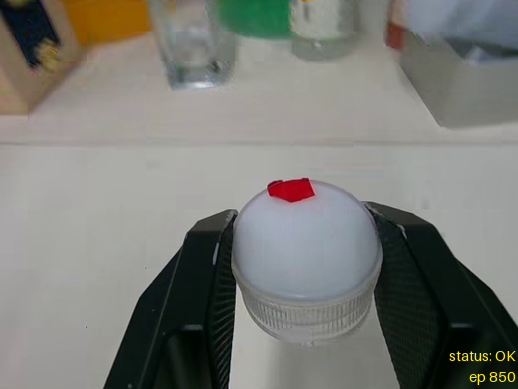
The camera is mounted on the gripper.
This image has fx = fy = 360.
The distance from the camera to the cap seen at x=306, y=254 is 7.8 cm.
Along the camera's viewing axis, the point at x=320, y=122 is 29.4 cm out.
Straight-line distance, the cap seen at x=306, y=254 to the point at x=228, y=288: 1.8 cm.
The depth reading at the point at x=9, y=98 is 32.0 cm.
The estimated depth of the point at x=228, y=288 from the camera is 7.8 cm.
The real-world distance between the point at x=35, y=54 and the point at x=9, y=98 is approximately 5.1 cm.
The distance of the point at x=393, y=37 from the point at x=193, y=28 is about 18.7 cm.
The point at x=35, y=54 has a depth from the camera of 33.9 cm.
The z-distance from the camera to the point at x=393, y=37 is 34.0 cm.
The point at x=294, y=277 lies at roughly 7.6 cm from the camera.
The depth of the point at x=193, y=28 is 29.9 cm.
